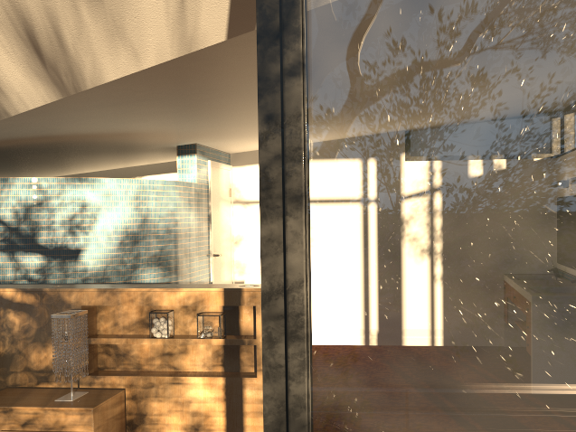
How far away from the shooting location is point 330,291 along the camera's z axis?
76.6 inches

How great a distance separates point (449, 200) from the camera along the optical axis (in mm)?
1896

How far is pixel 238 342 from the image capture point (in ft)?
16.2

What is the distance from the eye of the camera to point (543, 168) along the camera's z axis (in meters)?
1.86

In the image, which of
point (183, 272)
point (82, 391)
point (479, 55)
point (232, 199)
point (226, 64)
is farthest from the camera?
point (232, 199)

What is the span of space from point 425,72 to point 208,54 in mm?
2269

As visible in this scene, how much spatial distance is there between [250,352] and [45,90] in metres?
2.02

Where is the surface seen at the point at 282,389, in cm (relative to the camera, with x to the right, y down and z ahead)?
(-1, 44, 202)

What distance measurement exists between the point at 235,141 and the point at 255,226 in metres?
1.33

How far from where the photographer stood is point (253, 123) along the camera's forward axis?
664 cm

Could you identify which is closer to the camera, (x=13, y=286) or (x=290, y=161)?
(x=290, y=161)

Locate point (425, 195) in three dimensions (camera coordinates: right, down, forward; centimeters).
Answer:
(33, -5, 191)

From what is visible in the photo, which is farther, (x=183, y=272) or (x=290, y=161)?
(x=183, y=272)

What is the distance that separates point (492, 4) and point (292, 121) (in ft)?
1.79

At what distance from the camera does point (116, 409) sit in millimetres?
4857

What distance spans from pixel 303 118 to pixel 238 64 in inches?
96.5

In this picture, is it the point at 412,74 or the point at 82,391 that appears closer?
the point at 412,74

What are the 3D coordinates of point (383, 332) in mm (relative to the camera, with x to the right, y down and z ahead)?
(233, 282, 1923)

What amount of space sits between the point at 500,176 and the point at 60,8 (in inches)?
89.5

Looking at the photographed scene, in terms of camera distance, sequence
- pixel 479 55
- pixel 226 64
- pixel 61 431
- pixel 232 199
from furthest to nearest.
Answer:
pixel 232 199
pixel 61 431
pixel 226 64
pixel 479 55

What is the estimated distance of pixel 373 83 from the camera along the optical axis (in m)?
1.93

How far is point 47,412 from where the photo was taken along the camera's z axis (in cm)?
459

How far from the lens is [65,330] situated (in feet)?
15.9
